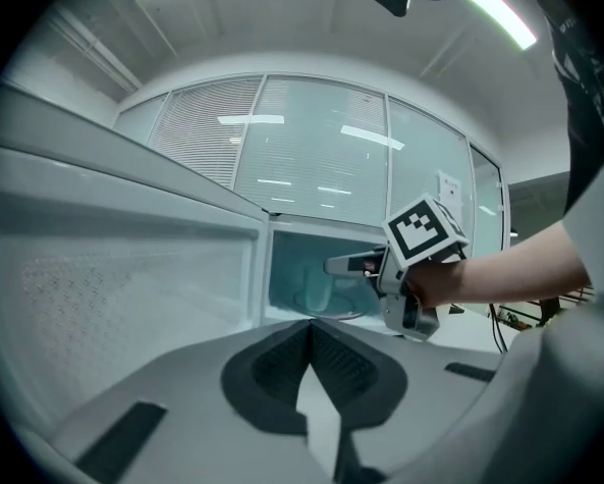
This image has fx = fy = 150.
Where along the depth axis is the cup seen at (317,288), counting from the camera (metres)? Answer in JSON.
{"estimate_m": 0.323}
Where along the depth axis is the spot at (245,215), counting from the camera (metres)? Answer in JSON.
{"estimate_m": 0.191}
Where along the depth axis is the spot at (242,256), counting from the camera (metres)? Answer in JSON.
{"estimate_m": 0.212}
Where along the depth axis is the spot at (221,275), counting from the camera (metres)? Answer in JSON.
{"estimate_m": 0.167}
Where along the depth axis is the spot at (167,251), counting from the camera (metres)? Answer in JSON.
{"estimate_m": 0.093}
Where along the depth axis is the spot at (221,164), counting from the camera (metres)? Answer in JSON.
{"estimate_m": 0.975}
